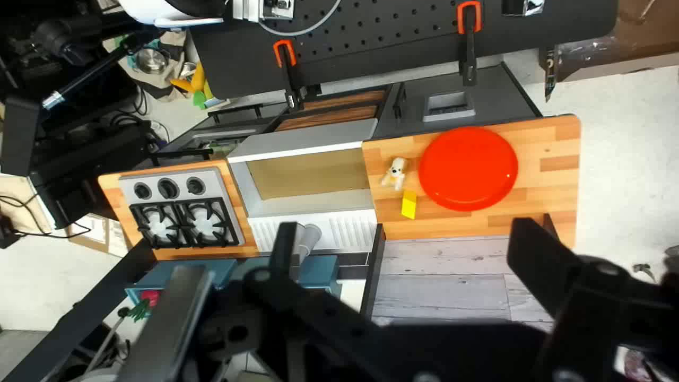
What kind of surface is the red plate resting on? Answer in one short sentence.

It is resting on a light wooden counter with a butcher-block look.

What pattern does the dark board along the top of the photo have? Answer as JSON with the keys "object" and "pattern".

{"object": "dark board", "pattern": "rows of small round holes"}

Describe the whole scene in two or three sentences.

A camera looks down on a small toy-like kitchen set with a stove, a sink-like white compartment and a wooden counter. A red plate, a small cream toy dog and a yellow block sit on the counter. Black gripper parts fill the bottom of the view, and clamps and other equipment surround the kitchen.

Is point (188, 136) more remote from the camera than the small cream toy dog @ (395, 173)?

Yes

